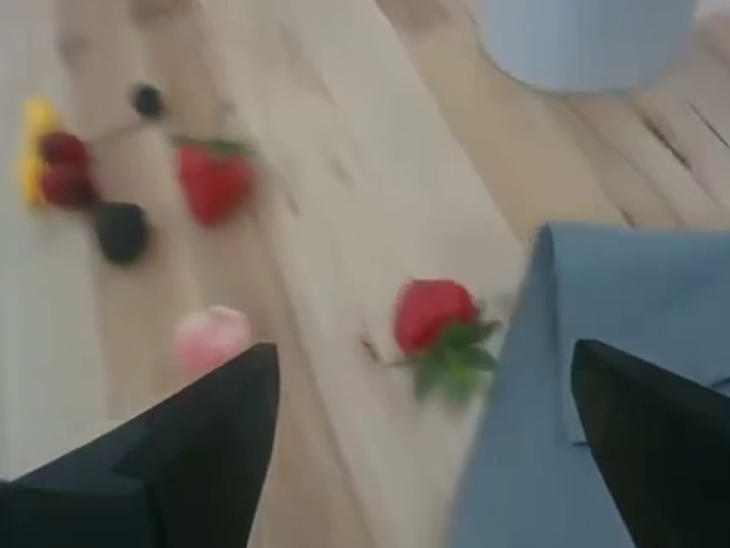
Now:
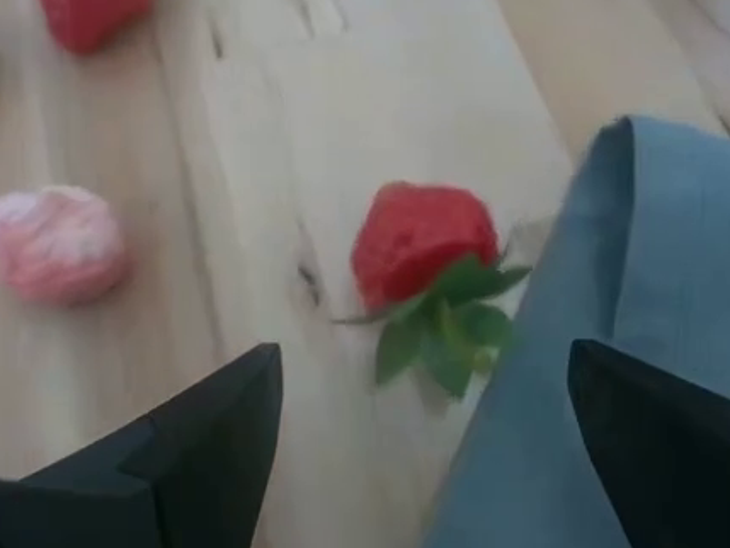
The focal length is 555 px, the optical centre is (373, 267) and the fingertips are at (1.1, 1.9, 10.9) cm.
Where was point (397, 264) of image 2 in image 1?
[416, 328]
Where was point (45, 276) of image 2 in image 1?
[216, 360]
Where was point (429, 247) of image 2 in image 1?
[433, 316]
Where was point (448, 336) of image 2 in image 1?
[453, 368]
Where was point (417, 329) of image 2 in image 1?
[435, 365]
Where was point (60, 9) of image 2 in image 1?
[200, 201]
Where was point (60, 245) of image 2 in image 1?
[222, 341]
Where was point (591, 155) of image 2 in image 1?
[535, 246]
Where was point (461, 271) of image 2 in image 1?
[454, 328]
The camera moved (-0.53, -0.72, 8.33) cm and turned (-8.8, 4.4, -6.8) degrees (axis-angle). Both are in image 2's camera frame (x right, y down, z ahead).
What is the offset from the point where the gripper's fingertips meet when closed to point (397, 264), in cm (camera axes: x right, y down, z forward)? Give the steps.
In image 1: (416, 328)
Lens distortion: small
Corrected for the turn = (416, 328) rotated by (8.8, -4.4, 6.8) degrees = (371, 245)
Parallax in x = 371 - 397 = -26 px
Pixels from centre = 371 - 373 = -2 px
Depth = (focal length · move right - pixels from centre · move ahead) / parallax = (555 · (-0.53) - (-2) · 8.33) / (-26) = (-294.15 - (-16.66)) / (-26) = -277.49 / (-26) = 10.7 cm
Right of the camera = (x - centre x) · depth / focal length = (397 - 373) · 10.7 / 555 = 0.5 cm
Down from the camera = (y - centre y) · depth / focal length = (264 - 267) · 10.7 / 555 = -0.1 cm
From the fingertips = (right, down, depth) - fingertips = (0.5, -0.1, 10.7) - (1.1, 1.9, 10.9) = (-0.6, -2.0, -0.2) cm
Between the fingers? no
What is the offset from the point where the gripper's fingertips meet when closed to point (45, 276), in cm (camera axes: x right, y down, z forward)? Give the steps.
In image 1: (216, 360)
Lens distortion: small
Corrected for the turn = (216, 360) rotated by (8.8, -4.4, 6.8) degrees = (166, 253)
Parallax in x = 166 - 45 = 121 px
Pixels from centre = 166 - 373 = -207 px
Depth = (focal length · move right - pixels from centre · move ahead) / parallax = (555 · (-0.53) - (-207) · 8.33) / 121 = (-294.15 - (-1724.31)) / 121 = 1430.16 / 121 = 11.8 cm
Right of the camera = (x - centre x) · depth / focal length = (45 - 373) · 11.8 / 555 = -7.0 cm
Down from the camera = (y - centre y) · depth / focal length = (276 - 267) · 11.8 / 555 = 0.2 cm
From the fingertips = (right, down, depth) - fingertips = (-7.0, 0.2, 11.8) - (1.1, 1.9, 10.9) = (-8.1, -1.7, 0.9) cm
Between the fingers? no
